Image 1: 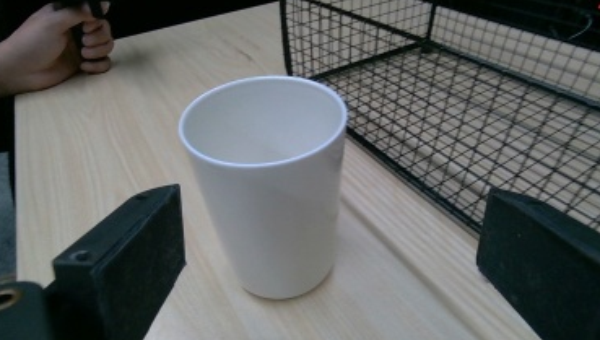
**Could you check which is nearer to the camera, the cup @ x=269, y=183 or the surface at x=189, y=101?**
cup @ x=269, y=183

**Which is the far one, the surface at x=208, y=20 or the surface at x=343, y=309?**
surface at x=208, y=20

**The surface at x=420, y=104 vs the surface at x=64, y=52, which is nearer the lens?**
surface at x=420, y=104

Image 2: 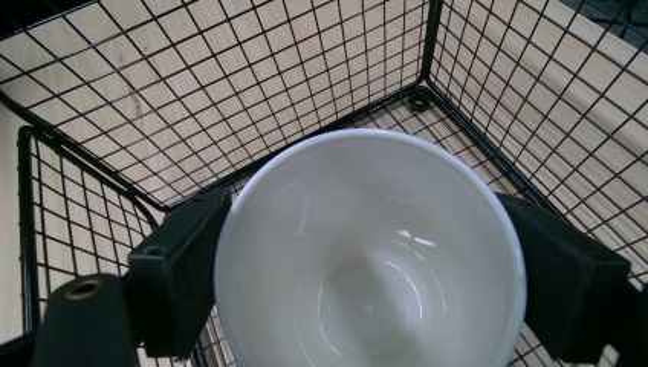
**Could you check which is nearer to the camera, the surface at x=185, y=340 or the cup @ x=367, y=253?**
surface at x=185, y=340

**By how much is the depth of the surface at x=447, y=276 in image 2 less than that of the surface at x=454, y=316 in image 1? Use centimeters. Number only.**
9.3

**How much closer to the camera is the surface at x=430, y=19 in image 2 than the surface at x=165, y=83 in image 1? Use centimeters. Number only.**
21.5

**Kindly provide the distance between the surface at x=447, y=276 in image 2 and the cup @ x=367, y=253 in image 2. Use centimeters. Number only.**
2.6

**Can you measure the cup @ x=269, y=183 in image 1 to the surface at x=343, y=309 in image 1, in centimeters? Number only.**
9.9

